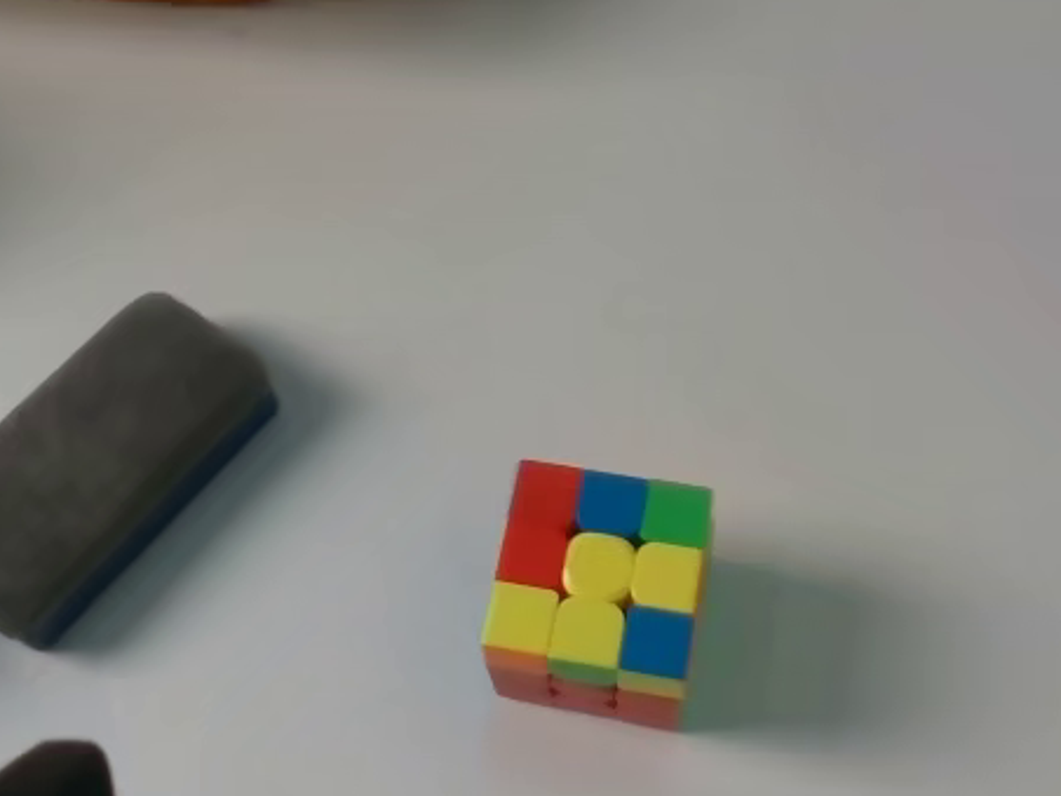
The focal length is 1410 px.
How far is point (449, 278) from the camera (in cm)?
48.7
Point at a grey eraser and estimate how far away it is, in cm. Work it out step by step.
Position in the image: (83, 466)
Edges: (21, 402), (158, 534)
Apparent size = sqrt((158 - 21)^2 + (534 - 402)^2) = 190 px
Physical size: about 5.8 cm
Distance from the camera = focal length * physical size / apparent size = 1410 * 5.8 / 190 = 43.0 cm
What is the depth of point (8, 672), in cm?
43.8
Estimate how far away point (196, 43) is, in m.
0.527
